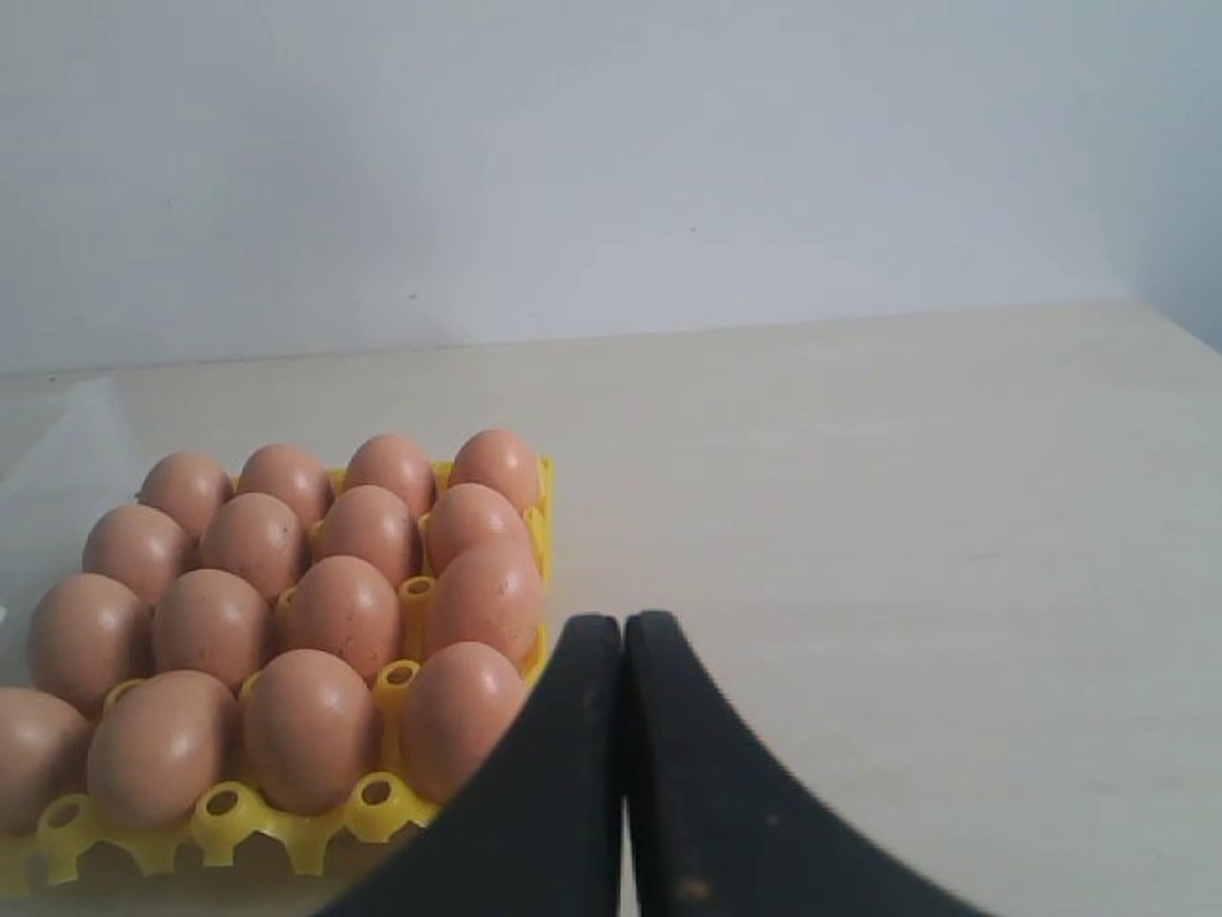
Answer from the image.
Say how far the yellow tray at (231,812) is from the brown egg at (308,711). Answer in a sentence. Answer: The distance separating the yellow tray at (231,812) and the brown egg at (308,711) is roughly 3.5 centimeters.
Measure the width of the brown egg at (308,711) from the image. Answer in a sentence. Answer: The brown egg at (308,711) has a width of 4.2 centimeters.
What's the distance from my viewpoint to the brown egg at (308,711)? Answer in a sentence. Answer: Seen from the camera, the brown egg at (308,711) lies at a depth of 30.2 centimeters.
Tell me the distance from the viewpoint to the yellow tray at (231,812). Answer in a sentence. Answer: From the viewpoint of this photo, the yellow tray at (231,812) is 29.0 centimeters away.
